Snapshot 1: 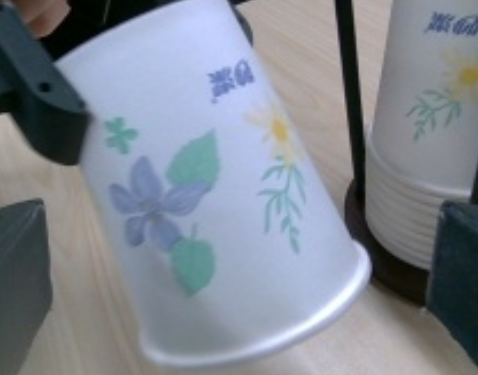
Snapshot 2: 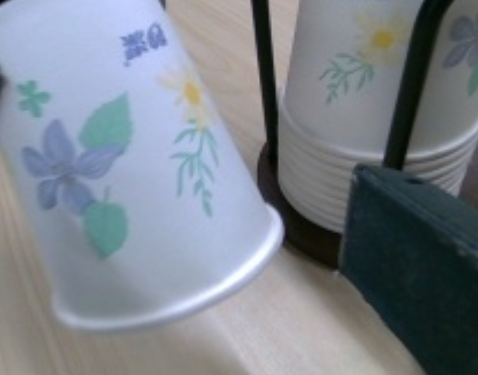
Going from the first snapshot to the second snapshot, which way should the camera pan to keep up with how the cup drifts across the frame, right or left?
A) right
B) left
B
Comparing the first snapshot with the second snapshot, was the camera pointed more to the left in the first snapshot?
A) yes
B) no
A
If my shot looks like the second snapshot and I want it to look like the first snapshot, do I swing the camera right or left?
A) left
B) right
A
